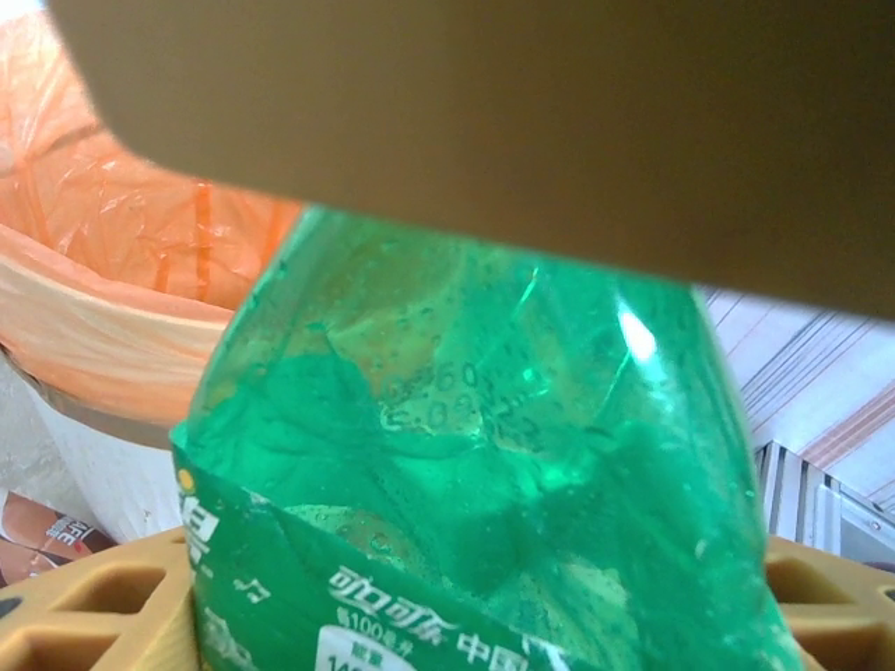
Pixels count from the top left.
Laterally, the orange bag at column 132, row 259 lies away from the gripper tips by 23.2 cm to the left.
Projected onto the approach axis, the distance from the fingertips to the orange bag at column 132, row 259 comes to 31.2 cm.
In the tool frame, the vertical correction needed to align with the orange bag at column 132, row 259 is 5.5 cm down.
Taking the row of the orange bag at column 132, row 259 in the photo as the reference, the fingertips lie below it.
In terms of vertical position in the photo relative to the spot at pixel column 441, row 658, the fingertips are further up.
